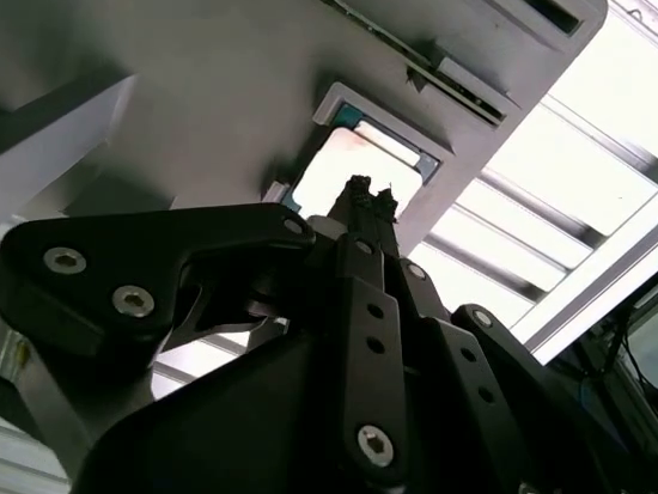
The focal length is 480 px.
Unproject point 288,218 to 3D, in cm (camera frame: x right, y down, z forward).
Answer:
(-1.0, -0.7, 11.9)

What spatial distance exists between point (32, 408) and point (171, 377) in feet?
0.75

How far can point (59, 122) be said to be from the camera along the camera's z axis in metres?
0.14

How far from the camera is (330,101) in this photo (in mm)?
178

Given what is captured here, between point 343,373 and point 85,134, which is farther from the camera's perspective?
point 85,134

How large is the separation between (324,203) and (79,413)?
5.70 inches

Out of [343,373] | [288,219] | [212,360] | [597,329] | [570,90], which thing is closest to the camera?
[343,373]

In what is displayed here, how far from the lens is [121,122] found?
19.7 cm

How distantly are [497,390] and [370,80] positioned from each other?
134 millimetres

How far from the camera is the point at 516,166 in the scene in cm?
21.1

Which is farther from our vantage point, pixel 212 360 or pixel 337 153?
pixel 212 360

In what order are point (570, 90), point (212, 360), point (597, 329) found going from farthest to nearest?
point (597, 329) > point (212, 360) > point (570, 90)

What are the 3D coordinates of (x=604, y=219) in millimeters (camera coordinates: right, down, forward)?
(130, -13, 225)

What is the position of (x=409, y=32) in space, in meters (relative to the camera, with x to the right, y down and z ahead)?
(0.030, -0.079, 0.175)

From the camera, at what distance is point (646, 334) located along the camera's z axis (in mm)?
1188

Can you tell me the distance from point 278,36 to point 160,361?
20.0 cm

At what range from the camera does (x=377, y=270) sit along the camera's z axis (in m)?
0.12

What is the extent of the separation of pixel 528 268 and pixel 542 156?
0.202 feet

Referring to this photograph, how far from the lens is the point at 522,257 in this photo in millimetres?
239

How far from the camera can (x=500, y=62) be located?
7.07 inches

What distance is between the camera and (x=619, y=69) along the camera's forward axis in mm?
187

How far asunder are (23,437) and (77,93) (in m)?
0.28

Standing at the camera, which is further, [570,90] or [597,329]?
[597,329]
